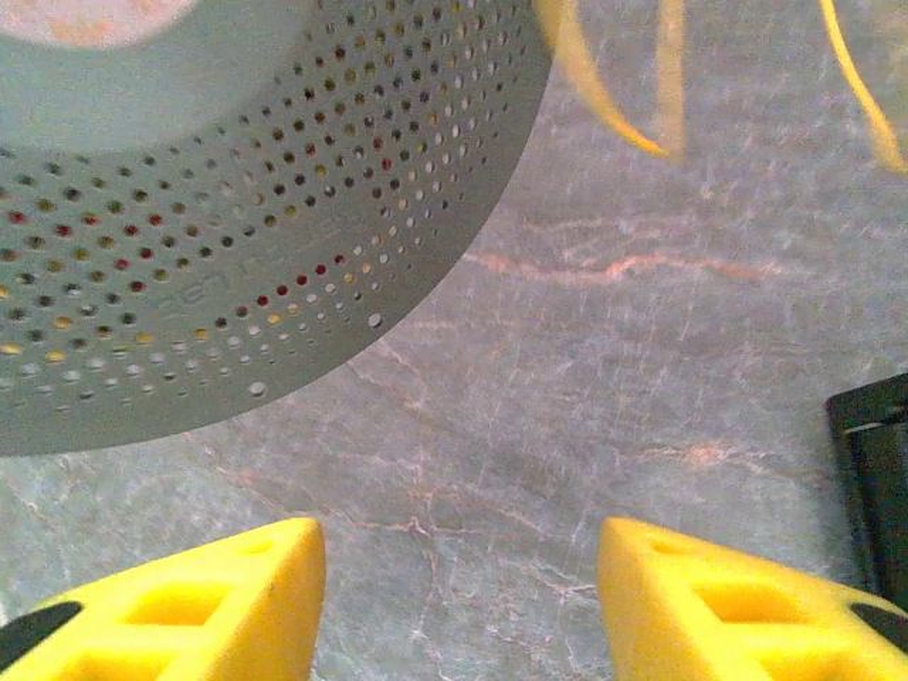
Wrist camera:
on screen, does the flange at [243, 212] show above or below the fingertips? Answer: above
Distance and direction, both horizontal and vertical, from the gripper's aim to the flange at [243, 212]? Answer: 38 mm left, 50 mm up
